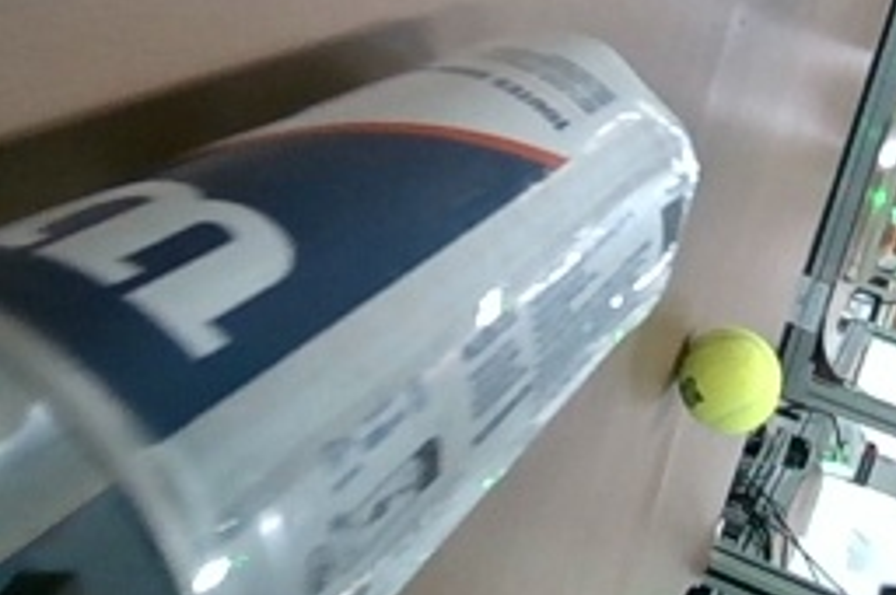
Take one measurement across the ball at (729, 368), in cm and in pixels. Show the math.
Actual size ≈ 6.7 cm
Edges: (729, 330), (729, 432)
Size in the image = 432 - 330 = 102 px
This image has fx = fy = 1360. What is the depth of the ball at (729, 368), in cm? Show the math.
Distance = focal length · actual size / size in the image = 1360 · 6.7 / 102 = 89.3 cm
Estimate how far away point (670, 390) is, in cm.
87.0
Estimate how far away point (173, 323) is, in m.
0.162
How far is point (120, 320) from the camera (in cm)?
15.8
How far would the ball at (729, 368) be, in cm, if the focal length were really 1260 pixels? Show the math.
Distance = focal length · actual size / size in the image = 1260 · 6.7 / 102 = 82.8 cm
